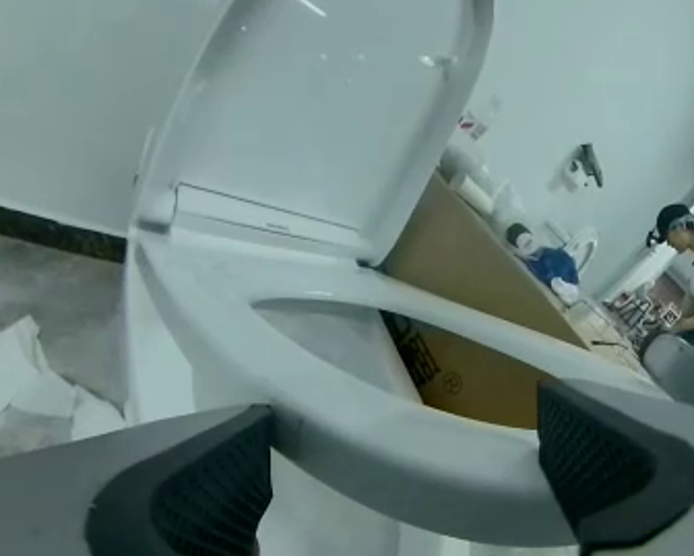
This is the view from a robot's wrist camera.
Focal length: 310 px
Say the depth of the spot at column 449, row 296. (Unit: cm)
48.0 cm
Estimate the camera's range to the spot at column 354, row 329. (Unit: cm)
45.9 cm
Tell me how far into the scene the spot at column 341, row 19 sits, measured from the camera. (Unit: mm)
307 mm
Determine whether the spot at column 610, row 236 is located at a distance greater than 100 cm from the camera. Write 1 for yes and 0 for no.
1
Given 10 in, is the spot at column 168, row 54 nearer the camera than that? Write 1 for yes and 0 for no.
0
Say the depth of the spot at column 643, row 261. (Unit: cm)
278.5 cm
